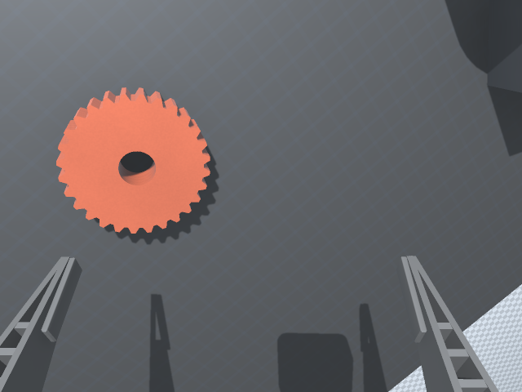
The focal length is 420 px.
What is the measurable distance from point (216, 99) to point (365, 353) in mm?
178

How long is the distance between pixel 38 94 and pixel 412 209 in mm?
177

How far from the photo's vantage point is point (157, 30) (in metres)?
0.150

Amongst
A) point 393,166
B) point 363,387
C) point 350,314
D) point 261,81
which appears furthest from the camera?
point 363,387

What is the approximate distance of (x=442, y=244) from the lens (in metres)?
0.232

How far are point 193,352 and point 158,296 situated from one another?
41 millimetres

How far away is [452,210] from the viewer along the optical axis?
0.224 metres

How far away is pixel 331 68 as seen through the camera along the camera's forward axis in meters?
0.174

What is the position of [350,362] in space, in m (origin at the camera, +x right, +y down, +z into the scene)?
(0.054, 0.100, 0.250)

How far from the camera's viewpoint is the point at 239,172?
18.1 cm

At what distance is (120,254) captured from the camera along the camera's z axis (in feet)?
0.595

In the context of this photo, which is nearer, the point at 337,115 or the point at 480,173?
the point at 337,115

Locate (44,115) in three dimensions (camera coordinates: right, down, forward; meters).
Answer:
(-0.079, -0.029, 0.151)

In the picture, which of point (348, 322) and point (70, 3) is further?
point (348, 322)

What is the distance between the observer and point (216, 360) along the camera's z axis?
221 mm

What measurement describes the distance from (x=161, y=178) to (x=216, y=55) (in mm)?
52

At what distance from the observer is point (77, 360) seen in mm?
197

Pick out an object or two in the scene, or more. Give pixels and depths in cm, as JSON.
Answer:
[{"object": "gear", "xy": [122, 136], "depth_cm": 14.8}]
